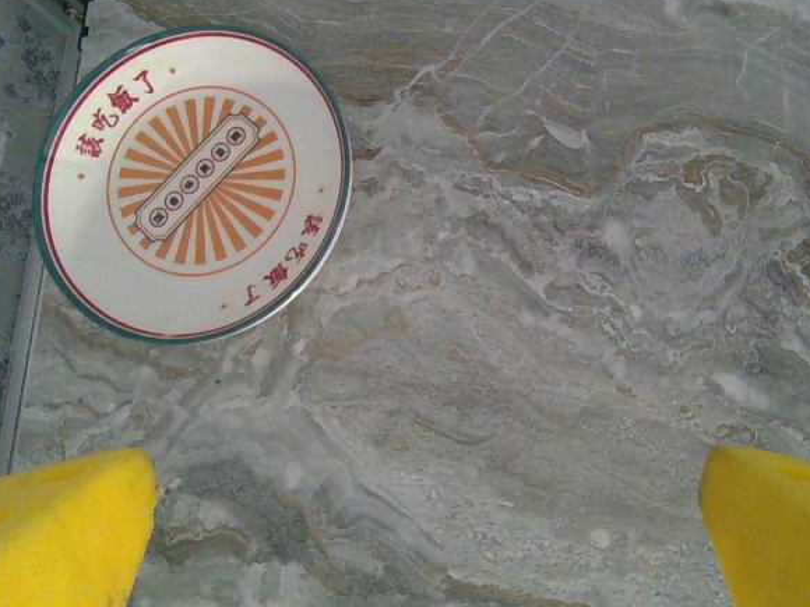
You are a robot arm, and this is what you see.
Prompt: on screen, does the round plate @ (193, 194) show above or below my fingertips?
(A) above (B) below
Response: (A) above

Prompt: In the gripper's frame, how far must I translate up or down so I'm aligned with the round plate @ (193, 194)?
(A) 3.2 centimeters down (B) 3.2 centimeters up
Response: (A) 3.2 centimeters down

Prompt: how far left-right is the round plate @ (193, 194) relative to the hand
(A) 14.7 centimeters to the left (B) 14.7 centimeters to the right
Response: (A) 14.7 centimeters to the left

